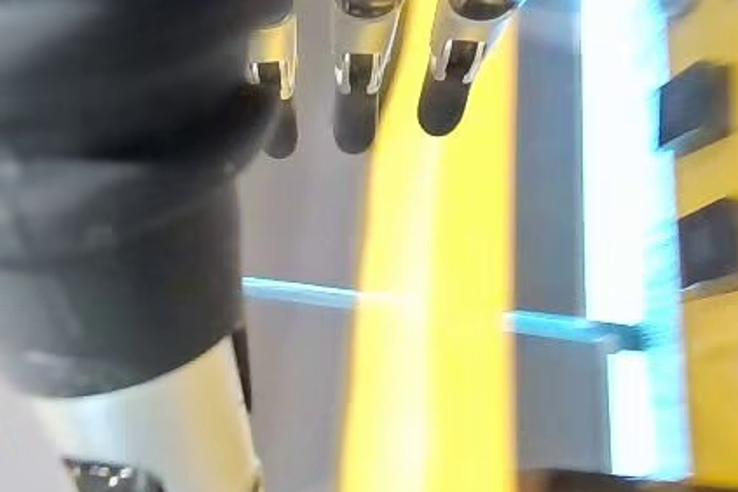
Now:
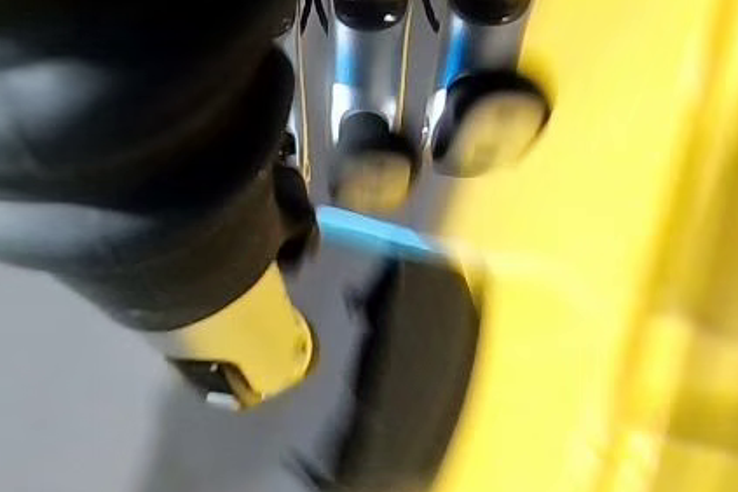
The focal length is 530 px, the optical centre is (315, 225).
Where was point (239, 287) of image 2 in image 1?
on the gripper
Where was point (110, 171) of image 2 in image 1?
on the gripper
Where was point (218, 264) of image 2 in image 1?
on the gripper
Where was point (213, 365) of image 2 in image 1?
on the gripper
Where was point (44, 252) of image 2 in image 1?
on the gripper
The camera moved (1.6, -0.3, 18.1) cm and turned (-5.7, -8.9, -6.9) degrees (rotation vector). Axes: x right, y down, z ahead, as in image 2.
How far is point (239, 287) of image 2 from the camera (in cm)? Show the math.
Same point in image 1: it moves with the camera, so can't triangulate
Depth by eye: about 9.8 cm
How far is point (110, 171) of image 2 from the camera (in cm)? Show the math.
Same point in image 1: it moves with the camera, so can't triangulate
Depth by eye: about 6.5 cm
